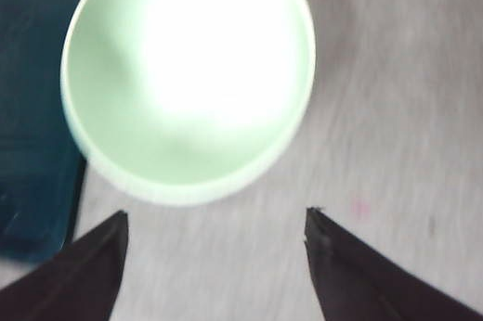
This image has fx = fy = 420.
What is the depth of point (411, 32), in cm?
23.7
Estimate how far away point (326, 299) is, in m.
0.105
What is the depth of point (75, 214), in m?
0.282
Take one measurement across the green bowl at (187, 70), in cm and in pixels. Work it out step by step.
True size ≈ 13.9 cm
Edges: (61, 65), (314, 65)
Size in the image = 314 - 61 = 253 px
